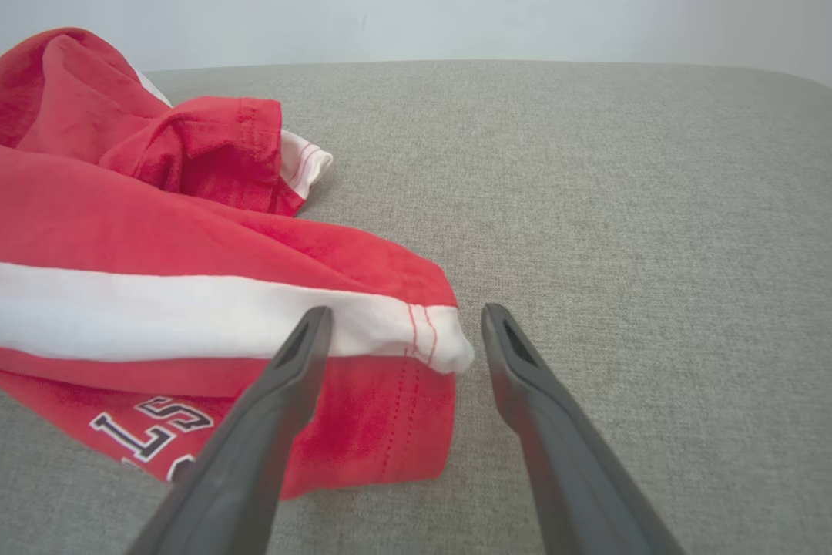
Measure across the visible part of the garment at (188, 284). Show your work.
Real size: about 14.4 cm
Endpoints: (123, 460), (257, 99)
Apparent size = sqrt((257 - 123)^2 + (460 - 99)^2) = 385 px
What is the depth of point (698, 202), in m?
0.187
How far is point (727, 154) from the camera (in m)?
0.217
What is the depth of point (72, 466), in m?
0.123
